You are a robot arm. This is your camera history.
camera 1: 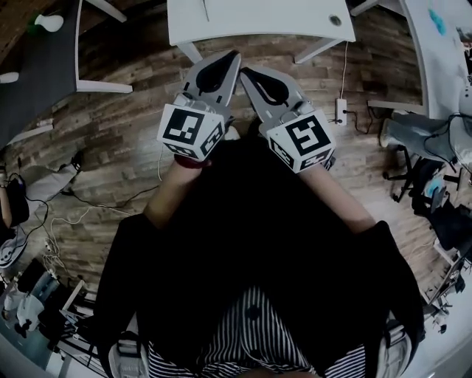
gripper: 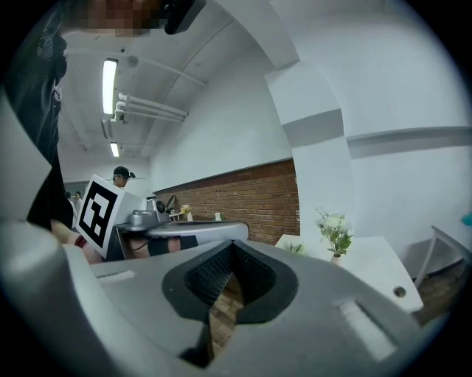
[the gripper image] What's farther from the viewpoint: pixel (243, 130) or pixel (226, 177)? pixel (226, 177)
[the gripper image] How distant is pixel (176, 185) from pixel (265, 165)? 2.10 metres
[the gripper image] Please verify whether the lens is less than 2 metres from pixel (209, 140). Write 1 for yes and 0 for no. 1
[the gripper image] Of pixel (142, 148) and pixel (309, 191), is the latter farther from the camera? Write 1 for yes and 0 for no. 0
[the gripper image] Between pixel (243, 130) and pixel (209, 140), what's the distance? 0.57 metres
